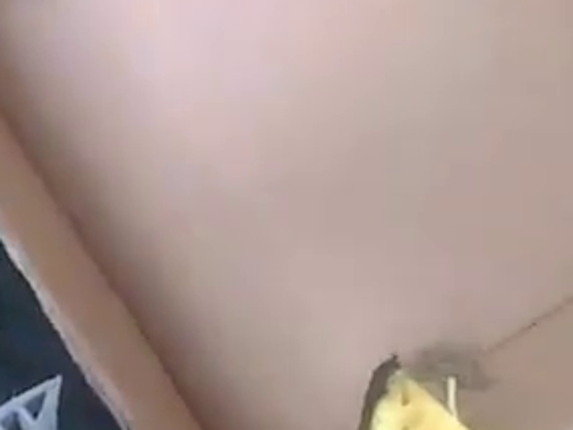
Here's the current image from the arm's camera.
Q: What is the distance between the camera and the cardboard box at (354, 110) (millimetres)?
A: 205 millimetres
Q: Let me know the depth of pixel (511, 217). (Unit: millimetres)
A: 205 millimetres
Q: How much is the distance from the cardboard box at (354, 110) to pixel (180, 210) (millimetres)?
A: 44 millimetres
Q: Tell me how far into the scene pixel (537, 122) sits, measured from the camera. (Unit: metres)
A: 0.207 metres
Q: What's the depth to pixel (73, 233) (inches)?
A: 7.7 inches
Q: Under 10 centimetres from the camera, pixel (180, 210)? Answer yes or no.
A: no
